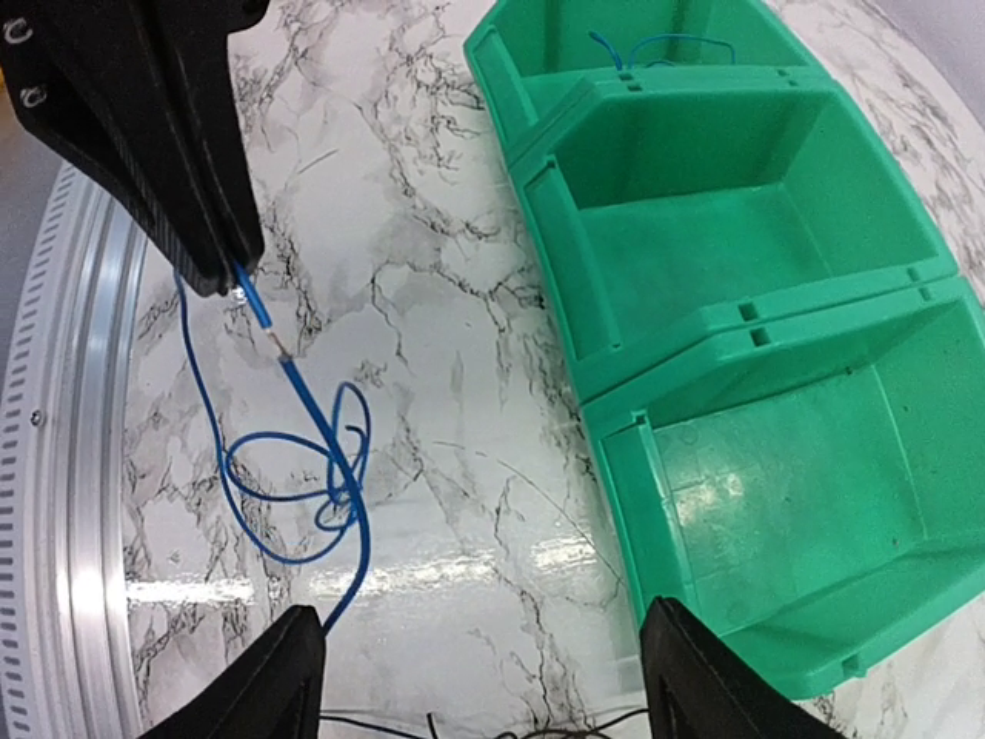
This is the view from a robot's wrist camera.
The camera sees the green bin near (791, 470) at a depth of 8 in.
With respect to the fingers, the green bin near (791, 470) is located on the right.
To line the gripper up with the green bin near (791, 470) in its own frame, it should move 6 in to the right and 2 in down.
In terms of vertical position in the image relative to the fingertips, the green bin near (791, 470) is further up.
